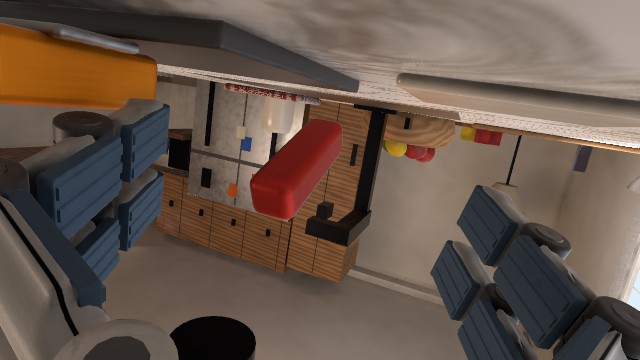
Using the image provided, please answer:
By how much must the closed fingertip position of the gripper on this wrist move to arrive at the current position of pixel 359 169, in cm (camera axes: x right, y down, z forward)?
(35.6, -10.1, 310.4)

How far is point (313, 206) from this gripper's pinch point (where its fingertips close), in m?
3.328

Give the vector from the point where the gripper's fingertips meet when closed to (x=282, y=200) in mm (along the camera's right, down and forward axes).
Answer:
(-10, -1, -34)

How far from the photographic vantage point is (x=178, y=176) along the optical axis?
405.5cm

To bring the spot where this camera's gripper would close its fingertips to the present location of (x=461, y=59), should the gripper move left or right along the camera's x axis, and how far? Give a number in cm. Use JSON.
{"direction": "right", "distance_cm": 5.2}

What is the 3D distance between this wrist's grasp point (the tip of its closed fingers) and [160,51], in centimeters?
11.1

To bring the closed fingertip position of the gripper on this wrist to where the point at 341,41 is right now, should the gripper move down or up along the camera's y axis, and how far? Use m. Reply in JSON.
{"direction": "up", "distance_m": 0.057}

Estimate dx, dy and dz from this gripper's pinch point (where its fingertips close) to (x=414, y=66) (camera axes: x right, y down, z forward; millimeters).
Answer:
(44, -58, 14)

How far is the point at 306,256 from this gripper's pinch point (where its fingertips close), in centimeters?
350.2

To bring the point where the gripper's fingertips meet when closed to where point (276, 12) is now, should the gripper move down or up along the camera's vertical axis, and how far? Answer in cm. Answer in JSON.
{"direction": "up", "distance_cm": 5.4}

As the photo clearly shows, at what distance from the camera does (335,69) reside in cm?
23.3

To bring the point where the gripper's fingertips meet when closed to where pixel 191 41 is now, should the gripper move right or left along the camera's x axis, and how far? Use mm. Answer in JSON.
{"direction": "left", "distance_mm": 44}

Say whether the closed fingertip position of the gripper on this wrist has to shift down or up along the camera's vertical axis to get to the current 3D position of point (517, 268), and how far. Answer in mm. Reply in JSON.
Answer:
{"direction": "down", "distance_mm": 20}

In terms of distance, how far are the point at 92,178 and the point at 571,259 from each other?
347.1 centimetres

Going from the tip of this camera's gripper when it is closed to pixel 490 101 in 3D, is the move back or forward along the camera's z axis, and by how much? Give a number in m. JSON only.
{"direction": "forward", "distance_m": 0.037}

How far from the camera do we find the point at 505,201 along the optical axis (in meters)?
0.134

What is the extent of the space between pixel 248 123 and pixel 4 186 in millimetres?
3577

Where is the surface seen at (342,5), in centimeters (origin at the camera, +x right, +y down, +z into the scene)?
(0.5, -4.0, 8.4)

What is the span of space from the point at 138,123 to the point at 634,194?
276.2 centimetres

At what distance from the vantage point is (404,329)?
3232 millimetres
